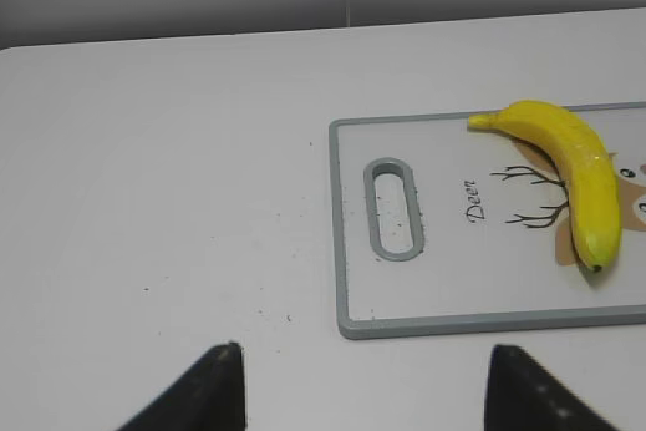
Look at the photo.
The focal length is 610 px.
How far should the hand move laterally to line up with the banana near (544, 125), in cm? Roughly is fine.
15 to the right
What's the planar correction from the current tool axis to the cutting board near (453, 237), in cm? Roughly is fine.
7 to the right; 10 down
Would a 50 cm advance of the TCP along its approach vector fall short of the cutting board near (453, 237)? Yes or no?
no
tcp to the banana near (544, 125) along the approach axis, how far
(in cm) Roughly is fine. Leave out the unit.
41
